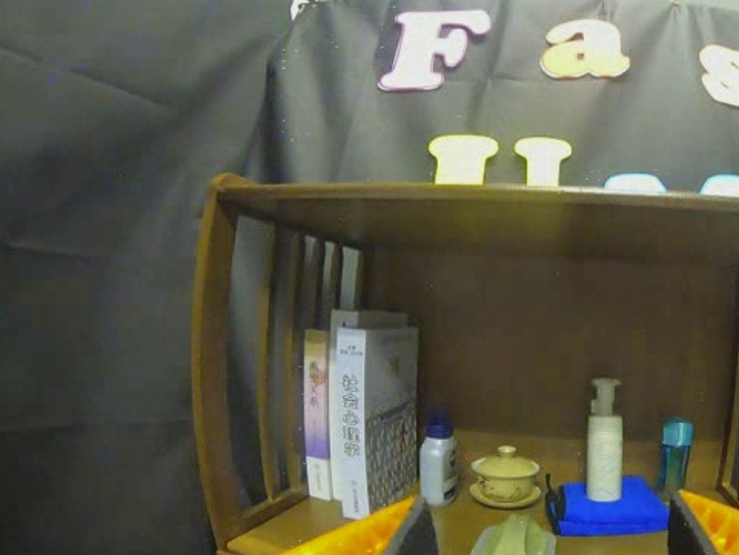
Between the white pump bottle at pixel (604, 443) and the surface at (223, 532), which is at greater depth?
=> the white pump bottle at pixel (604, 443)
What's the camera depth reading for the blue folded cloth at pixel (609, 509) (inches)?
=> 18.1 in
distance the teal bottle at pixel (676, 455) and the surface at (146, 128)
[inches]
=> 47.6 in
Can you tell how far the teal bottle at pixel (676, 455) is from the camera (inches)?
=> 18.3 in
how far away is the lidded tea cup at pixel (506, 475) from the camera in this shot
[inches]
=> 20.4 in
